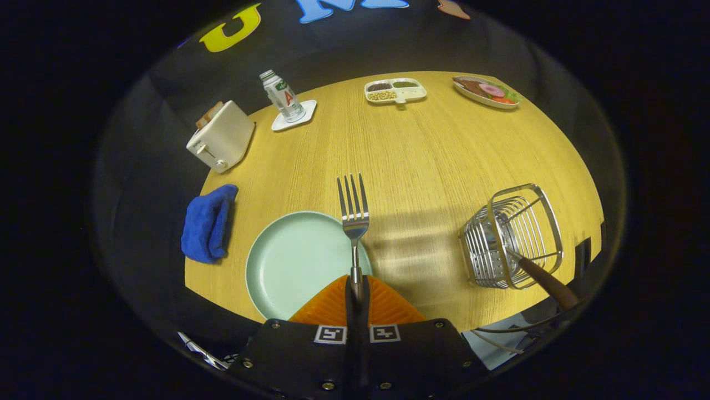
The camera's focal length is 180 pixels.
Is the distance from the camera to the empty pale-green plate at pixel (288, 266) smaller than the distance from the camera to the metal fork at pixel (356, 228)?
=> nope
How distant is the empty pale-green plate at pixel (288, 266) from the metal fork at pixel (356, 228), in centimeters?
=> approx. 17.9cm
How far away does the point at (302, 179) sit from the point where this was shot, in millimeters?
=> approx. 365mm
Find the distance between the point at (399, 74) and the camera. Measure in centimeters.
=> approx. 55.8cm
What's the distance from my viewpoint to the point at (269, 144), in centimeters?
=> approx. 48.1cm
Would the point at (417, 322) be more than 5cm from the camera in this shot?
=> yep
